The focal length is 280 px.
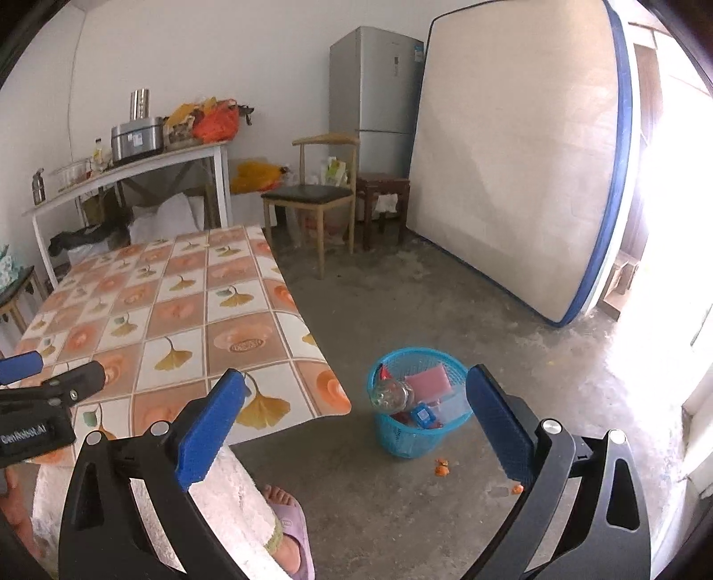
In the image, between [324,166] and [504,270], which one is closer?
[504,270]

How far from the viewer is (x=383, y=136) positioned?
1.814 metres

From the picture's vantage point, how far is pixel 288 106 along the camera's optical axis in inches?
76.08

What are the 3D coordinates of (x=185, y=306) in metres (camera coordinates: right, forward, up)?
(-0.255, 0.360, -0.018)

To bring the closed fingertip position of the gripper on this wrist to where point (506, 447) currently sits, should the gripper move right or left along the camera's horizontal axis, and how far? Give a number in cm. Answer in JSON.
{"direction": "right", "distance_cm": 5.0}

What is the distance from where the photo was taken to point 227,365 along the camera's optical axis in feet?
0.878

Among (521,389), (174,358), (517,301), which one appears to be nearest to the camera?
(174,358)

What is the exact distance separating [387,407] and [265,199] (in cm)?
121.4

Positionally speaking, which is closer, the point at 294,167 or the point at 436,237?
the point at 436,237

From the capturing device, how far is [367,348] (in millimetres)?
980

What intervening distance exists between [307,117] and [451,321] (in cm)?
209.7

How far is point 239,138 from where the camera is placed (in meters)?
1.930

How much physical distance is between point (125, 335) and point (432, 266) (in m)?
1.508

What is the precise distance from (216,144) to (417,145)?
1426 mm

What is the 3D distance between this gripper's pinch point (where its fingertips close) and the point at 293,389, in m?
0.147

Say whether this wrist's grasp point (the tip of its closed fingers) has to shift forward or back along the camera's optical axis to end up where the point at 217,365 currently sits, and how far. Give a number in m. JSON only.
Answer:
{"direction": "forward", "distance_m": 0.137}

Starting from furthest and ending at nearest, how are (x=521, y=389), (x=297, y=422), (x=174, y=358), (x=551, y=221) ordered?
1. (x=551, y=221)
2. (x=521, y=389)
3. (x=174, y=358)
4. (x=297, y=422)

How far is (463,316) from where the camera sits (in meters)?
1.149

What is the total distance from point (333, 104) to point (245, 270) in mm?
2215

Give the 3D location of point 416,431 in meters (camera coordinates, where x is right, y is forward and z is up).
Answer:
(0.124, 0.480, -0.267)

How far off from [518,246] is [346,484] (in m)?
1.287

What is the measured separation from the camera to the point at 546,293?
1.096 metres

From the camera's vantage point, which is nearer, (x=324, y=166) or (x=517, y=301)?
(x=517, y=301)

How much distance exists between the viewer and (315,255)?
5.325 ft

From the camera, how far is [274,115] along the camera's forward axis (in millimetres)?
1930

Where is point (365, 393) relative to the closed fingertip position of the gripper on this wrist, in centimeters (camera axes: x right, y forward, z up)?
(3.5, 67.7, -26.6)

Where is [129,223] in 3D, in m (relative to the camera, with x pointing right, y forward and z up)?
(-1.319, 1.176, 0.420)
